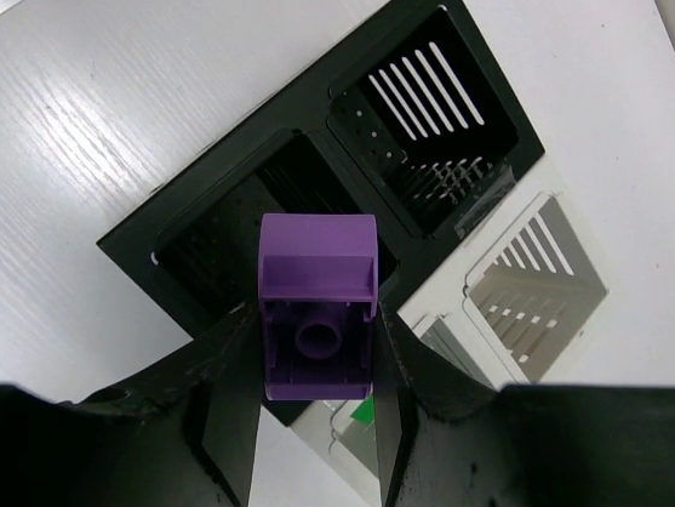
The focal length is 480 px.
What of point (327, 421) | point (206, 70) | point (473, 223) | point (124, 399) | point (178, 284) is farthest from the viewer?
point (206, 70)

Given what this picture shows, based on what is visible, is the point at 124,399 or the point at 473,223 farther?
the point at 473,223

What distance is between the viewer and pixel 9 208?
0.856ft

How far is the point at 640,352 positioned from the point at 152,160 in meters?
0.505

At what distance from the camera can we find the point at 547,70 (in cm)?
41.2

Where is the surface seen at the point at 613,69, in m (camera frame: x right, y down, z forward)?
(0.261, -0.173, 0.446)

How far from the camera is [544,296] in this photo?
11.94 inches

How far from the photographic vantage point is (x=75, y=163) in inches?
10.71

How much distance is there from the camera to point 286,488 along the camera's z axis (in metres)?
0.341

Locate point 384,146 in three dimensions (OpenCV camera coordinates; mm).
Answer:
(32, -73, 325)

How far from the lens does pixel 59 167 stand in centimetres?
26.9

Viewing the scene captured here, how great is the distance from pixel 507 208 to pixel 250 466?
177 millimetres

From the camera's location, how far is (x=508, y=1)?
38.9cm

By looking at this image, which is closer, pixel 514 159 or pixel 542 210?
pixel 514 159

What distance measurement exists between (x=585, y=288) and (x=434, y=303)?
0.118 meters

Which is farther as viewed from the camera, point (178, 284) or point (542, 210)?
point (542, 210)

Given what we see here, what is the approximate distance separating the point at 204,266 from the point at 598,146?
1.242ft

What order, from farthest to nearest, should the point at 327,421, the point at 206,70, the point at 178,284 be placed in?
the point at 206,70, the point at 327,421, the point at 178,284

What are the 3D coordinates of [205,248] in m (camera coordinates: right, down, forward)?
(-0.079, -0.003, 0.283)

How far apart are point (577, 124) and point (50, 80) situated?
415mm

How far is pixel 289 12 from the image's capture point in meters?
0.315

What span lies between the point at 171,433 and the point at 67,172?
257 mm

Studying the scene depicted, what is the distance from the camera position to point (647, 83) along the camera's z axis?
0.466 meters
